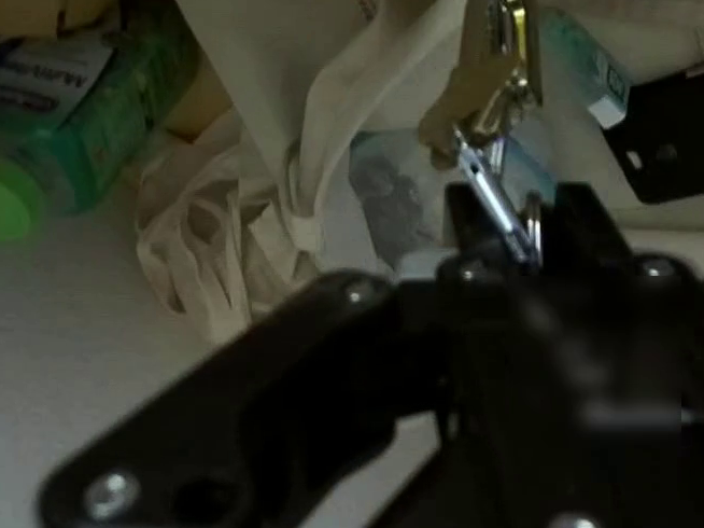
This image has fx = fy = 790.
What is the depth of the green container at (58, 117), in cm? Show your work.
True size: about 9.7 cm
Opposite edges: (10, 55), (122, 167)
Apparent size = sqrt((122 - 10)^2 + (167 - 55)^2) = 158 px
Depth = focal length * true size / apparent size = 790 * 9.7 / 158 = 48.5 cm
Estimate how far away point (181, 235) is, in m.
0.616
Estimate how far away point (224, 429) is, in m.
0.091
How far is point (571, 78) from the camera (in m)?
0.502
